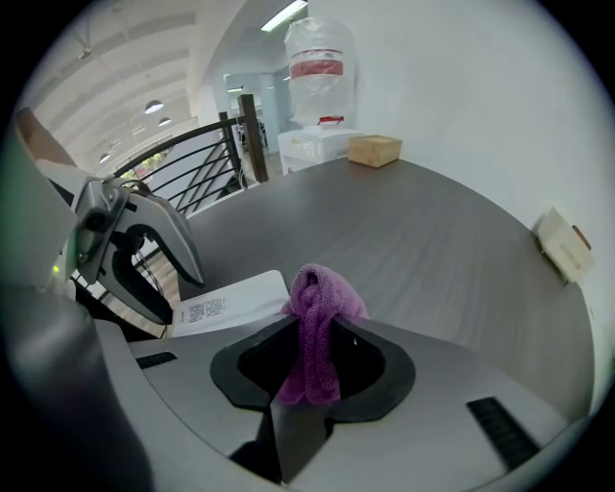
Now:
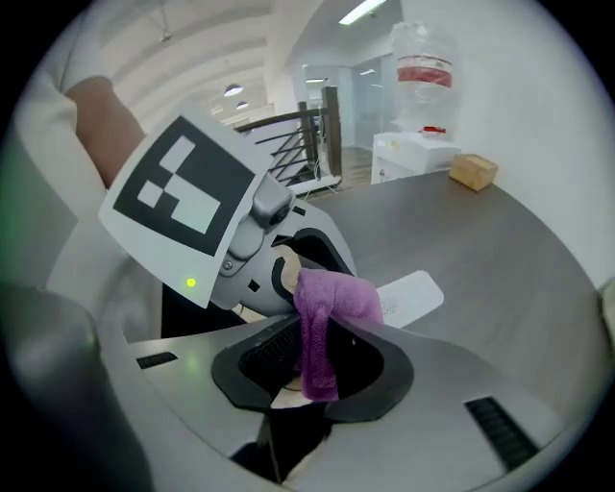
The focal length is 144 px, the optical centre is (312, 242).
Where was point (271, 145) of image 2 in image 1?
[196, 158]
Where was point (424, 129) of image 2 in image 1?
[320, 120]
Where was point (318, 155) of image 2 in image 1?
[241, 163]
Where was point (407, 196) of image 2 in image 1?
[295, 186]
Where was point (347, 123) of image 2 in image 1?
[272, 129]
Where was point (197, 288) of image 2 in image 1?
moved
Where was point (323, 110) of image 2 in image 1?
[240, 118]
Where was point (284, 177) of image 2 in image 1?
[214, 189]
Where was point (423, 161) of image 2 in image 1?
[321, 151]
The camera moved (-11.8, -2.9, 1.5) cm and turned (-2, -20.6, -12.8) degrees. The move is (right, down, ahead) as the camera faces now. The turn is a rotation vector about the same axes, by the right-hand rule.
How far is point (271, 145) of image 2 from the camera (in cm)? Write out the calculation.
Match in image 1: (196, 158)
Lens distortion: too large to triangulate
Estimated depth ≈ 204.3 cm
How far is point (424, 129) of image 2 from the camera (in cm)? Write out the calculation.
Match in image 1: (320, 120)
Lens distortion: too large to triangulate
Estimated depth ≈ 36.7 cm
